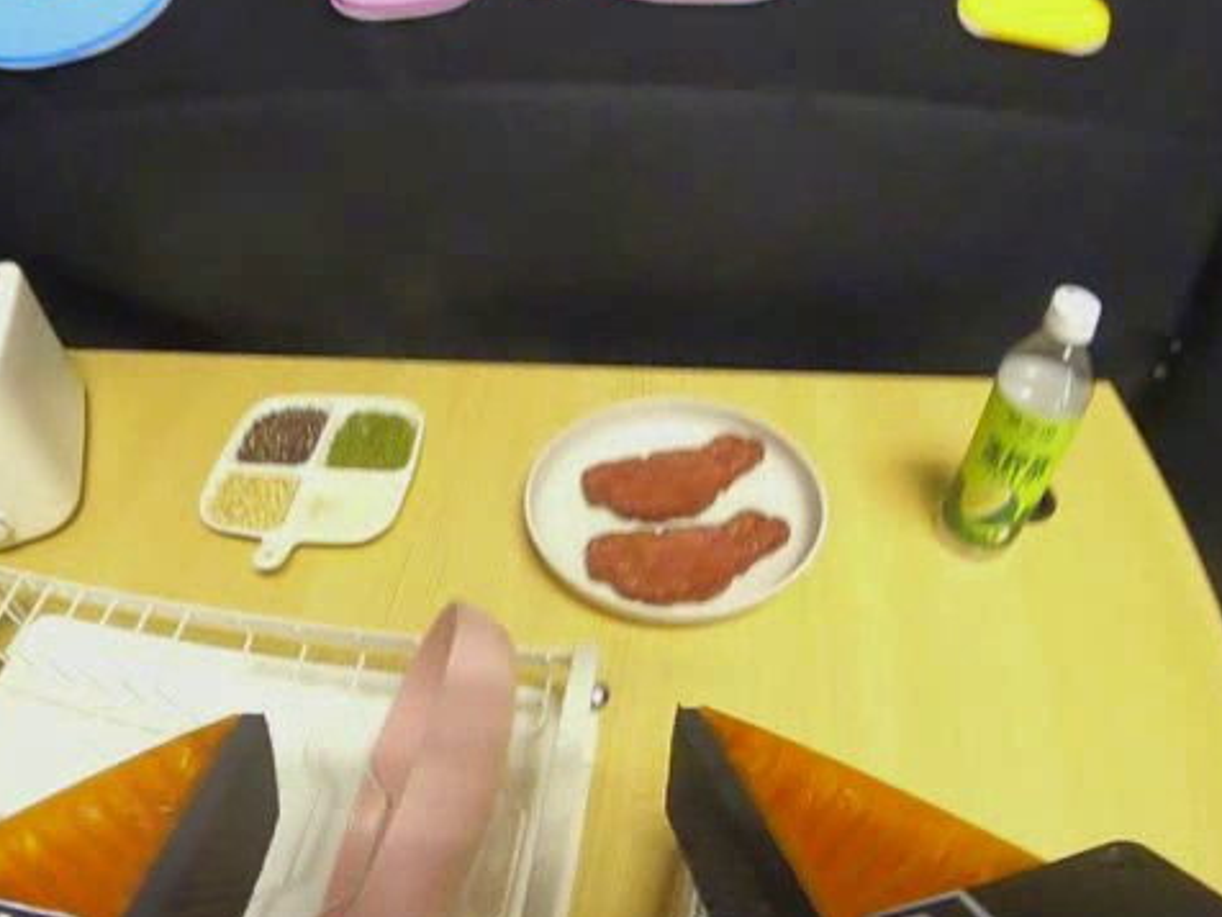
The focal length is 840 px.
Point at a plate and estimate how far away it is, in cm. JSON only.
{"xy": [655, 425], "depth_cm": 61.3}
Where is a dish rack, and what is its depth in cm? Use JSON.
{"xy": [62, 674], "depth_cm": 46.4}
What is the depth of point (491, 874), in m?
0.350
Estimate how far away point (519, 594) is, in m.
0.513
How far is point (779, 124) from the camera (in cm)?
60.4
